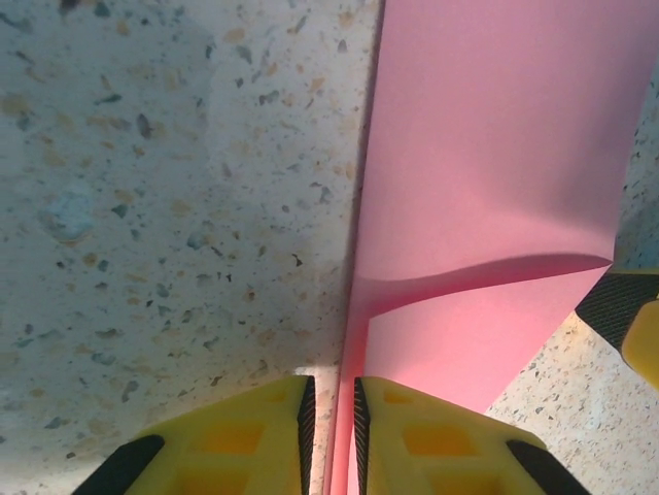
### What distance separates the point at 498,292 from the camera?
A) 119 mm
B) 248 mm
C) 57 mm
A)

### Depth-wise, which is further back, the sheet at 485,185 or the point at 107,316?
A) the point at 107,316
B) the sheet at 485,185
B)

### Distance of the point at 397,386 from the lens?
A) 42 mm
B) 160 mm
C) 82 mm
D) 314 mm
C)

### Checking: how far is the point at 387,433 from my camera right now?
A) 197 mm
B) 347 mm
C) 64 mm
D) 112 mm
C)

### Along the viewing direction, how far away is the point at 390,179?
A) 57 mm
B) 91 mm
B)

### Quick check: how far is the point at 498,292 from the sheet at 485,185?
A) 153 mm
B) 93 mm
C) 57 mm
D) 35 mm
D)

